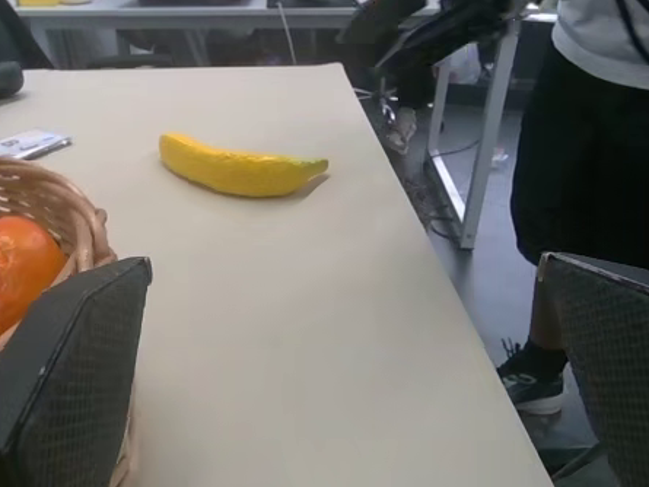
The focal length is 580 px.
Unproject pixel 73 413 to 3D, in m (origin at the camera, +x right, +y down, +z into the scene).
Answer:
(-0.030, 0.020, 0.067)

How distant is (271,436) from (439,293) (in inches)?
5.79

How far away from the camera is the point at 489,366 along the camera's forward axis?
299 millimetres

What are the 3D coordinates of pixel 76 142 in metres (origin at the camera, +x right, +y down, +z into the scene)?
(-0.243, -0.100, 0.546)

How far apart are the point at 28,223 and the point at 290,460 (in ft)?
0.46

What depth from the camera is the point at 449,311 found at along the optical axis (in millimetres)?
338

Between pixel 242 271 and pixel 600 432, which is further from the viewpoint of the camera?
pixel 242 271

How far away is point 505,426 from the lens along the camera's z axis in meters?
0.27

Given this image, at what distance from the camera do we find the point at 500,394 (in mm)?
283

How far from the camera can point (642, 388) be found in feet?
0.26

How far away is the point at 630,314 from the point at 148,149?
511 mm

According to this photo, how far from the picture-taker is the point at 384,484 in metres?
0.23

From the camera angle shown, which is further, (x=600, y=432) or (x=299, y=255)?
(x=299, y=255)

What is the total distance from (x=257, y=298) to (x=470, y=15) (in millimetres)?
214

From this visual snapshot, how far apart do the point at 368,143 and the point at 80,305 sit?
0.51m

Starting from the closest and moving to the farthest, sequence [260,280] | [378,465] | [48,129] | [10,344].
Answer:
[10,344] → [378,465] → [260,280] → [48,129]

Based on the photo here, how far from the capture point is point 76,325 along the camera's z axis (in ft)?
0.23

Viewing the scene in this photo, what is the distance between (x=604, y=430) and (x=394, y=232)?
0.33 meters

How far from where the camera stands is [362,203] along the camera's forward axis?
0.45 metres

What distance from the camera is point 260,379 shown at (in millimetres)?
278

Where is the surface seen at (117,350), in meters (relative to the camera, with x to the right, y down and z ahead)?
(-0.031, 0.016, 0.084)

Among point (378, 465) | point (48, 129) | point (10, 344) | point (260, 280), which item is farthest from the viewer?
point (48, 129)
